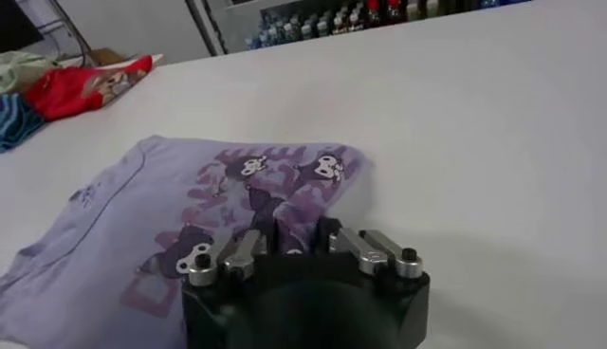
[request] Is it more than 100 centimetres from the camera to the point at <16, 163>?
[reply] no
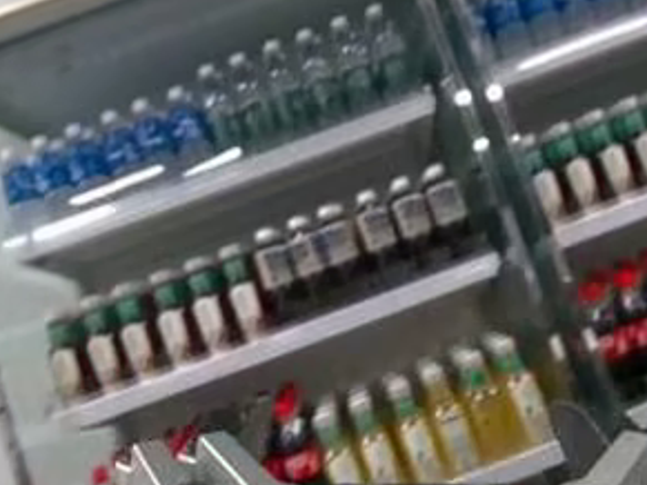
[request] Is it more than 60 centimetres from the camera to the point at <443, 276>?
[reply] yes
